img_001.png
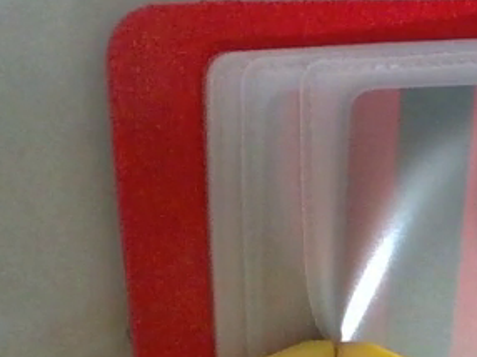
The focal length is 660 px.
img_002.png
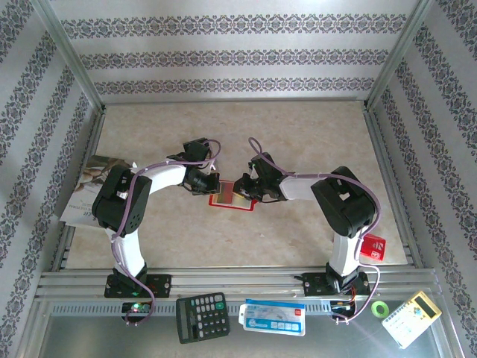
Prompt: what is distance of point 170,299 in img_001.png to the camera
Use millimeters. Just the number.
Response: 84

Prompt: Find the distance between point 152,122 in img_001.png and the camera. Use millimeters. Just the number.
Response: 77

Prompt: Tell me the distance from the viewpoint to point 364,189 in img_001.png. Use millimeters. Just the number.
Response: 87

